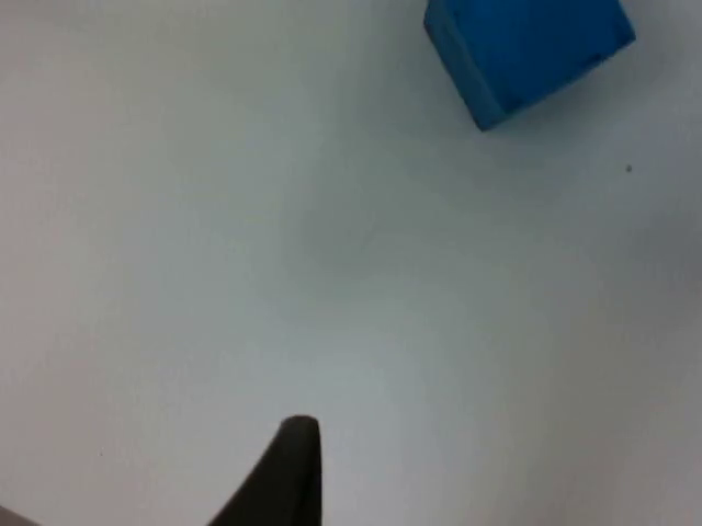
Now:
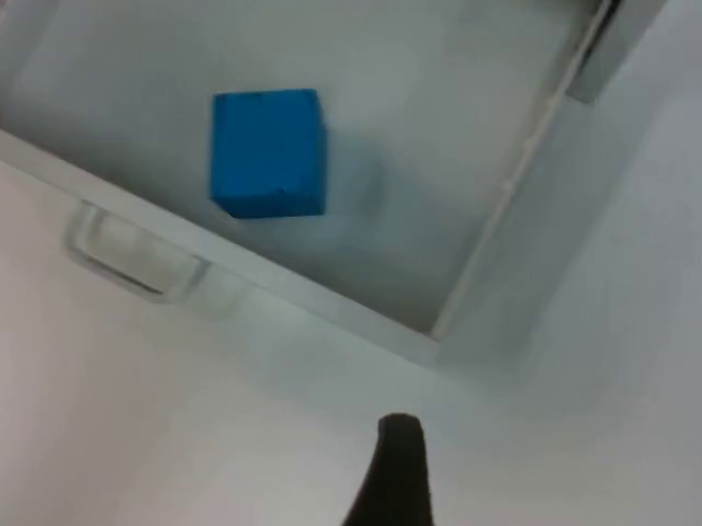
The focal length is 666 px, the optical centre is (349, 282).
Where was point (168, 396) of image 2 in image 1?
out of view
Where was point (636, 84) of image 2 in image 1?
out of view
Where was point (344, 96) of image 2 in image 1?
out of view
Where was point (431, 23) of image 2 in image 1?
out of view
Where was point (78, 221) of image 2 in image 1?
out of view
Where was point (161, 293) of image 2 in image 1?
out of view
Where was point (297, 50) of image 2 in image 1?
out of view
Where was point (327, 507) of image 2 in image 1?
[83, 153]
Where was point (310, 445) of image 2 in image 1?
[58, 81]
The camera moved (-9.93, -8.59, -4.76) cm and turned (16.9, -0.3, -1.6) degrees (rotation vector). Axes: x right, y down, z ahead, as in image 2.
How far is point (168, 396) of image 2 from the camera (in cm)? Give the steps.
Match in image 1: out of view, so can't triangulate
Depth: about 35.4 cm
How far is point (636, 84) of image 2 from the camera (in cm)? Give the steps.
Match in image 1: out of view, so can't triangulate
Depth: about 38.6 cm
